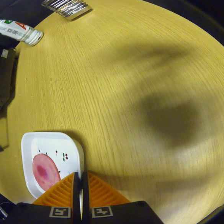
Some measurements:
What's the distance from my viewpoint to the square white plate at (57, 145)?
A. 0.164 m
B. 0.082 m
A. 0.164 m
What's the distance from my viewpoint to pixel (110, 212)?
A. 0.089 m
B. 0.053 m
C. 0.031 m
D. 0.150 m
B. 0.053 m
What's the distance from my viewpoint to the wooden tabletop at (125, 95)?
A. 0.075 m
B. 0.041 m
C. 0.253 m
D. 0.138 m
D. 0.138 m
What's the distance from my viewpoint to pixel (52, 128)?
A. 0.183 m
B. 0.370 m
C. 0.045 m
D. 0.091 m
A. 0.183 m
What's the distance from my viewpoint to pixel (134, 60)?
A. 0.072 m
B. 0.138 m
B. 0.138 m
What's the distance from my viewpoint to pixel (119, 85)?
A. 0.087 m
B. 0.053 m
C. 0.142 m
C. 0.142 m
